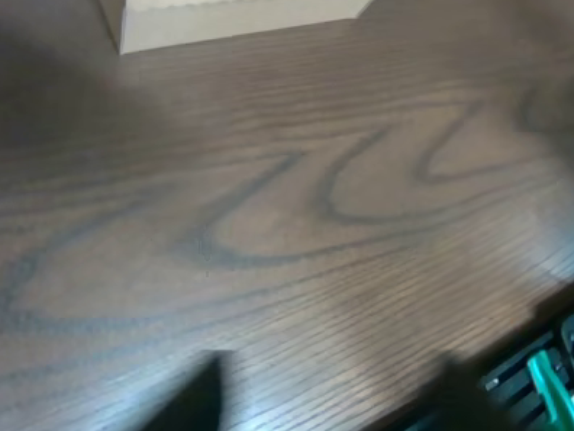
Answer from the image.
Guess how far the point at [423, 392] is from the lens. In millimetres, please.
Roughly 350 mm.
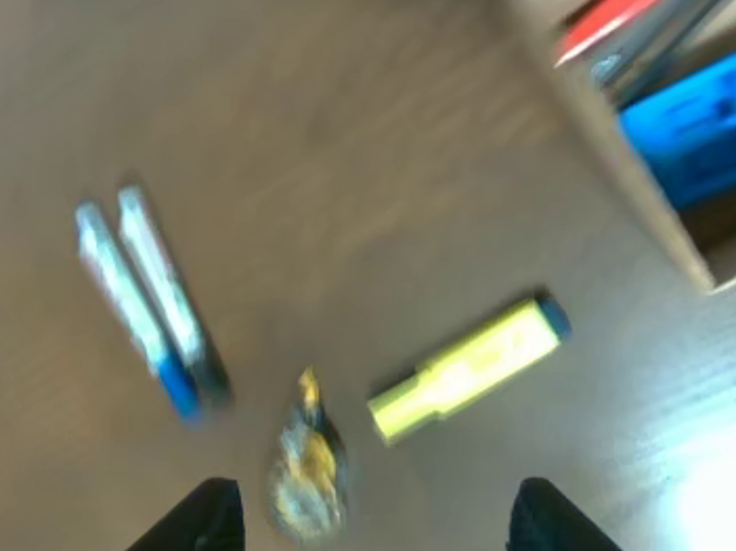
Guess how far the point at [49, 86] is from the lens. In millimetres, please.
Roughly 433 mm.
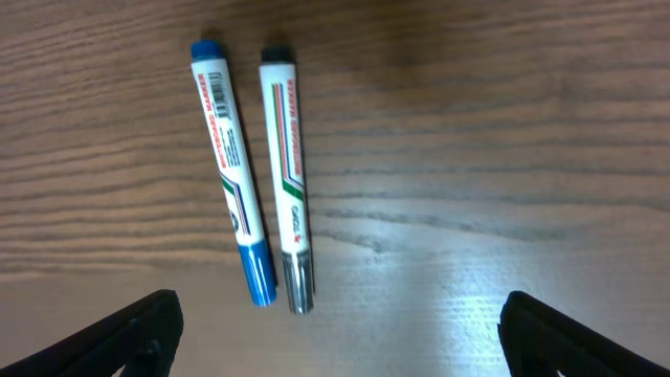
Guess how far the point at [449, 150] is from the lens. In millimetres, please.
Roughly 163 mm.
